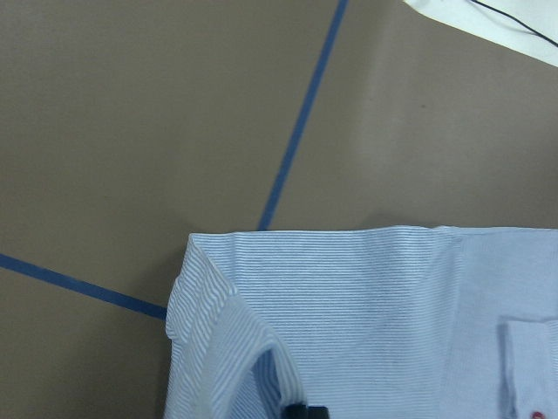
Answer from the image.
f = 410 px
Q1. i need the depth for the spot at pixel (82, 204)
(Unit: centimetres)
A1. 34.8 cm

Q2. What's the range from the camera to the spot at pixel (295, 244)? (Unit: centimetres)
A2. 36.4 cm

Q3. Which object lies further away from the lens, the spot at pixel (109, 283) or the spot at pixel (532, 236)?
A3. the spot at pixel (532, 236)

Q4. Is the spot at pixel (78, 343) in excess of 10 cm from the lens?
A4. yes

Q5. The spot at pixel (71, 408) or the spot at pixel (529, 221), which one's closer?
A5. the spot at pixel (71, 408)

